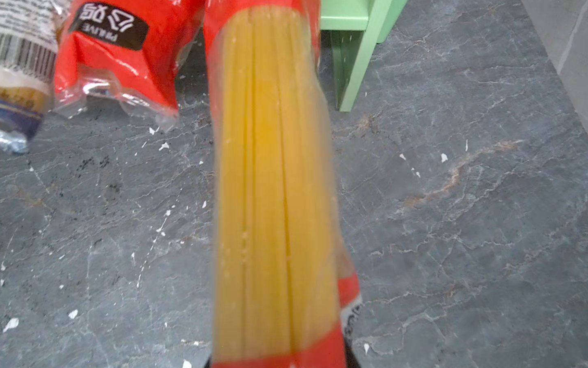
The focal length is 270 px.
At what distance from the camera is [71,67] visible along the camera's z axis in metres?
0.14

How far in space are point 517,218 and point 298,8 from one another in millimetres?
317

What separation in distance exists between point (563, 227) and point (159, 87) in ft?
1.31

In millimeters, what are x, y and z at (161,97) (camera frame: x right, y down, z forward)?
(-77, -47, 156)

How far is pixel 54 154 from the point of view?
0.29 m

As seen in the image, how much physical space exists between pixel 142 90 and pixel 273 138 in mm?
117

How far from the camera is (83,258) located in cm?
25.9

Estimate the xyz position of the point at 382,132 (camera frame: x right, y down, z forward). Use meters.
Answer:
(0.102, -0.056, 0.324)

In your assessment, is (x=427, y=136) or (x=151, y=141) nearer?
(x=151, y=141)

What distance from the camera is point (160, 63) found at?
0.16 meters

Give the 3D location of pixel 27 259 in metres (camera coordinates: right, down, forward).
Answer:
(-0.256, 0.067, 0.256)

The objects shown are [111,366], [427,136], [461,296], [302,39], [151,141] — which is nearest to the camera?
[302,39]

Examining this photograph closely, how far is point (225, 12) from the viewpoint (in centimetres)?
10.8

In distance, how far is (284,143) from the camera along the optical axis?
7.6 centimetres

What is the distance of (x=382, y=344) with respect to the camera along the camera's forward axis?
25.2cm

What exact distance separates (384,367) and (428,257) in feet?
0.34

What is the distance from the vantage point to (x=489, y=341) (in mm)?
258

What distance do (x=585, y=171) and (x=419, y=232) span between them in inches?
8.38

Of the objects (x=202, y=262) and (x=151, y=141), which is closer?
(x=202, y=262)

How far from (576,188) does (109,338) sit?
0.50 metres

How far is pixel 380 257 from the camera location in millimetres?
276

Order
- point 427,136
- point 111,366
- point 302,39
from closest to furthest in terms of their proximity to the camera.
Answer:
point 302,39, point 111,366, point 427,136

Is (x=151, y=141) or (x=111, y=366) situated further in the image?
(x=151, y=141)
